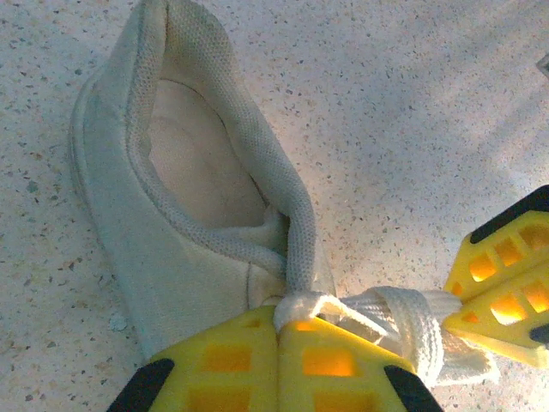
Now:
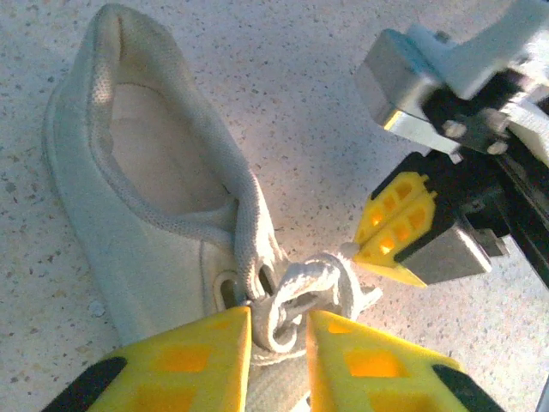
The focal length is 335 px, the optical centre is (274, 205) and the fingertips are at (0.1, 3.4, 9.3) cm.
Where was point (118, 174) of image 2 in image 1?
[157, 183]
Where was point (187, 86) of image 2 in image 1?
[235, 85]
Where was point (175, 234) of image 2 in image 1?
[220, 255]
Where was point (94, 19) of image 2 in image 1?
[140, 6]
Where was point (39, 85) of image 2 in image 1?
[66, 77]
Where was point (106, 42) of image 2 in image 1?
[152, 32]
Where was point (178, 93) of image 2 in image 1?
[224, 92]
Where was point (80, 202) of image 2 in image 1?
[110, 209]
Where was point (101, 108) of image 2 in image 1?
[142, 107]
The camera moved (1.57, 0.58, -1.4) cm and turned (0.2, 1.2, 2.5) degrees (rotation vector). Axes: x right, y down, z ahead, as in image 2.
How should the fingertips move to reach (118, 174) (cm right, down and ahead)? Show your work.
Same point in image 1: (157, 183)
Lens distortion: small
Without the rotation = (157, 183) rotated by (-0.2, -1.2, -2.5) degrees = (148, 189)
Disparity in x = 148 - 118 = 30 px
Pixels from centre = 148 - 274 = -126 px
Depth = (focal length · move right - pixels from centre · move ahead) / disparity = (335 · 1.57 - (-126) · (-1.4)) / 30 = (525.95 - 176.4) / 30 = 349.55 / 30 = 11.7 cm
Right of the camera = (x - centre x) · depth / focal length = (118 - 274) · 11.7 / 335 = -5.4 cm
Down from the camera = (y - centre y) · depth / focal length = (174 - 205) · 11.7 / 335 = -1.1 cm
From the fingertips = (right, down, depth) - fingertips = (-5.4, -1.1, 11.7) - (0.1, 3.4, 9.3) = (-5.5, -4.5, 2.4) cm
Between the fingers? no
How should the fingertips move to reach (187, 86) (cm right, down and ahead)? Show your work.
Same point in image 1: (235, 85)
Lens distortion: small
Without the rotation = (235, 85) rotated by (-0.2, -1.2, -2.5) degrees = (223, 88)
Disparity in x = 223 - 187 = 36 px
Pixels from centre = 223 - 274 = -51 px
Depth = (focal length · move right - pixels from centre · move ahead) / disparity = (335 · 1.57 - (-51) · (-1.4)) / 36 = (525.95 - 71.4) / 36 = 454.55 / 36 = 12.6 cm
Right of the camera = (x - centre x) · depth / focal length = (187 - 274) · 12.6 / 335 = -3.3 cm
Down from the camera = (y - centre y) · depth / focal length = (86 - 205) · 12.6 / 335 = -4.5 cm
From the fingertips = (right, down, depth) - fingertips = (-3.3, -4.5, 12.6) - (0.1, 3.4, 9.3) = (-3.4, -7.9, 3.3) cm
Between the fingers? no
